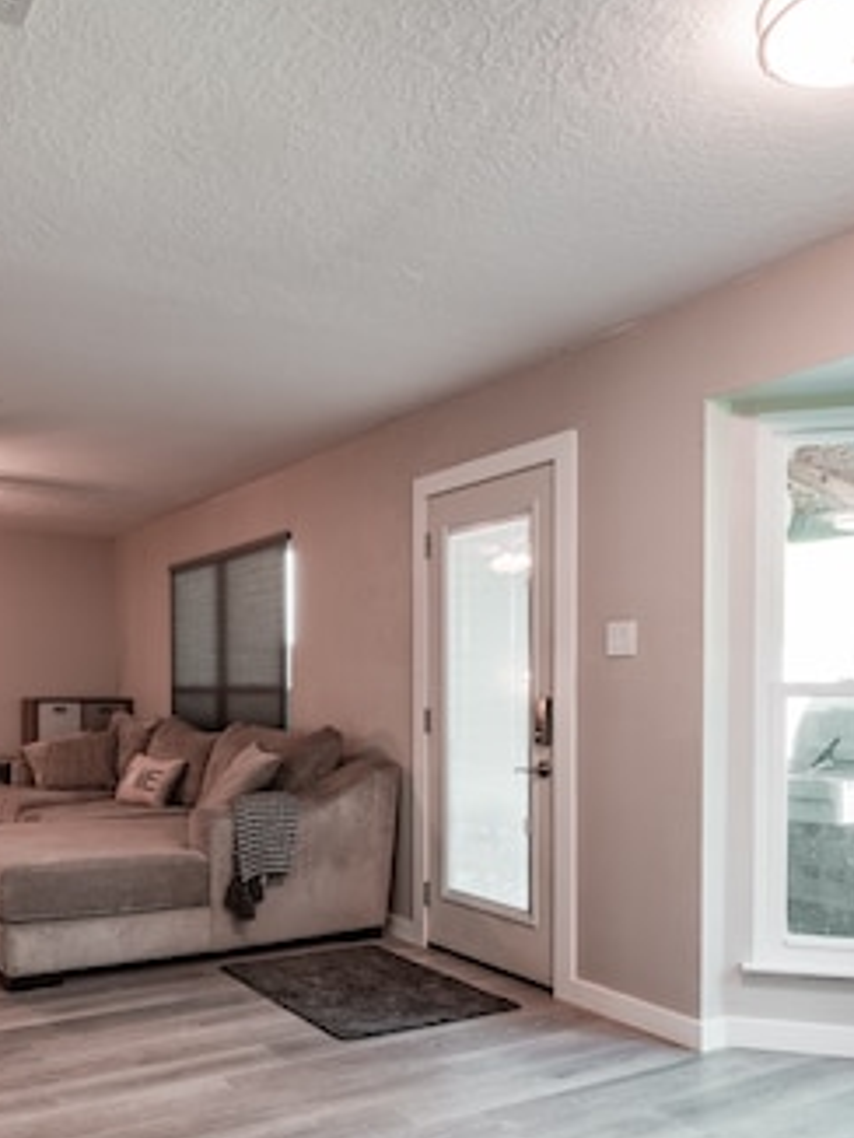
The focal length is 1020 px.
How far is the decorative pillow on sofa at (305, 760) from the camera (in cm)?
470.1
